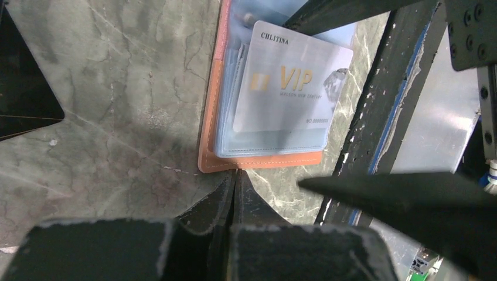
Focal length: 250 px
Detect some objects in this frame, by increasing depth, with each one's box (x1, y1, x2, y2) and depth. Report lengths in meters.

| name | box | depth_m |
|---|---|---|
| orange card holder | [198, 0, 322, 173] | 0.139 |
| white VIP card | [233, 20, 353, 132] | 0.141 |

